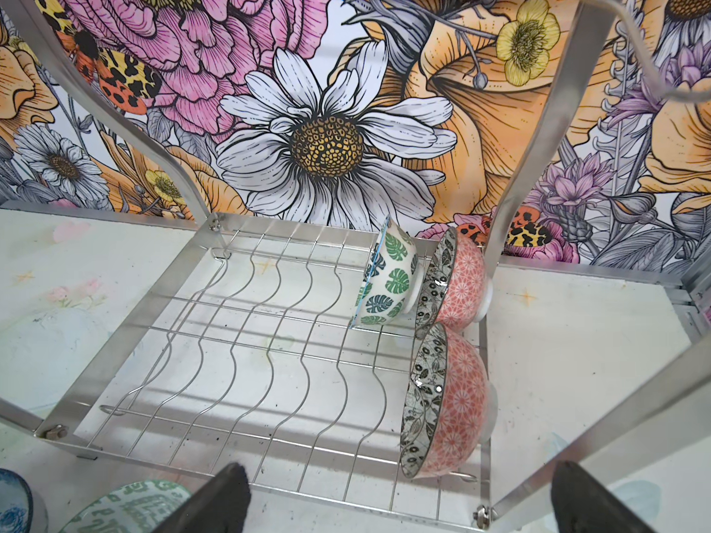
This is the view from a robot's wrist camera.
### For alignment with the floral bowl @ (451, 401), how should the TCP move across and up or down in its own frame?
1.4 inches to the right and 2.5 inches down

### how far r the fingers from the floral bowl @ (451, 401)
4.8 inches

